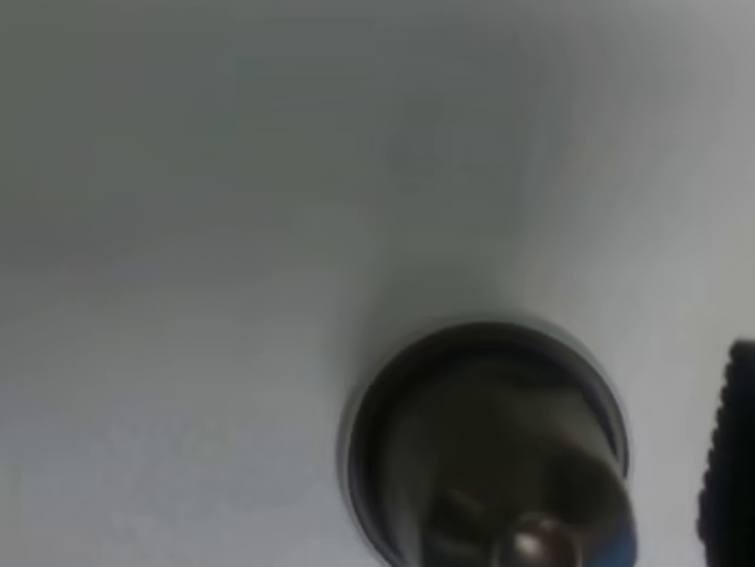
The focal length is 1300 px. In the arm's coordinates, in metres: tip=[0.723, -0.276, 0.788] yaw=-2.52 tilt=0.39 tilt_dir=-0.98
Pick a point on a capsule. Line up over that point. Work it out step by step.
Capsule: pixel (492, 479)
Where the gripper would land: (262, 353)
Error right in the picture ≈ 0.022 m
Error up in the picture ≈ -0.007 m
Picture right, in the arm's axes = (cos(yaw), sin(yaw)) = (cos(-2.52), sin(-2.52)) = (-0.813, -0.582)
Picture up, in the arm's axes = (-sin(yaw), cos(yaw)) = (0.582, -0.813)
Move = error right · picture right + error up · picture up = 0.022 · (-0.813, -0.582) + (-0.007) · (0.582, -0.813) = (-0.022, -0.007) m
New position = tip + move = (0.723, -0.276) + (-0.022, -0.007) = (0.701, -0.283) m
Distance to move = √((-0.022)² + (-0.007)²) = 0.023 m
Already lined up (within 0.02 m)? 0.023 ≥ 0.02, so no
